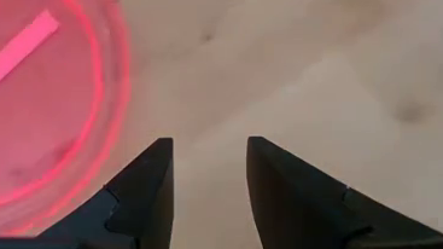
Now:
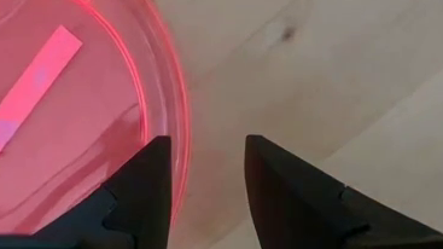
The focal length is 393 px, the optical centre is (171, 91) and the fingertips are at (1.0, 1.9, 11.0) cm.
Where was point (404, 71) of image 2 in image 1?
[277, 70]
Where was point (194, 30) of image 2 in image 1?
[143, 26]
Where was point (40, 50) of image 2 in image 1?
[26, 26]
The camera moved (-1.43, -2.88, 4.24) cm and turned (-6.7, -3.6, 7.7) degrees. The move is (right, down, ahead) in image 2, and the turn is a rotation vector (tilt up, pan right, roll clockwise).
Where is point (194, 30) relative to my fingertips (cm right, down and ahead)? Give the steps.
Same point in image 1: (143, 26)
Lens distortion: small
With the camera's turn undone = (143, 26) rotated by (6.7, 3.6, -7.7) degrees = (156, -19)
Disparity in y = -19 − 30 = -49 px
Pixels from centre = -19 − 91 = -110 px
Depth = (focal length × move down − pixels from centre × move ahead) / disparity = (393 × (-2.88) − (-110) × 4.24) / (-49) = (-1131.84 − (-466.4)) / (-49) = -665.44 / (-49) = 13.6 cm
Right of the camera = (x − centre x) × depth / focal length = (194 − 171) × 13.6 / 393 = 0.8 cm
Down from the camera = (y − centre y) × depth / focal length = (30 − 91) × 13.6 / 393 = -2.1 cm
Offset = (right, down, depth) − fingertips = (0.8, -2.1, 13.6) − (1.0, 1.9, 11.0) = (-0.2, -4.0, 2.6) cm
Between the fingers? no
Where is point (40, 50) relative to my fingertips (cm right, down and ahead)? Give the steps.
Same point in image 1: (26, 26)
Lens distortion: small
With the camera's turn undone = (26, 26) rotated by (6.7, 3.6, -7.7) degrees = (40, -2)
Disparity in y = -2 − 50 = -52 px
Pixels from centre = -2 − 91 = -93 px
Depth = (focal length × move down − pixels from centre × move ahead) / disparity = (393 × (-2.88) − (-93) × 4.24) / (-52) = (-1131.84 − (-394.32)) / (-52) = -737.52 / (-52) = 14.2 cm
Right of the camera = (x − centre x) × depth / focal length = (40 − 171) × 14.2 / 393 = -4.7 cm
Down from the camera = (y − centre y) × depth / focal length = (50 − 91) × 14.2 / 393 = -1.5 cm
Offset = (right, down, depth) − fingertips = (-4.7, -1.5, 14.2) − (1.0, 1.9, 11.0) = (-5.7, -3.4, 3.2) cm
Between the fingers? no
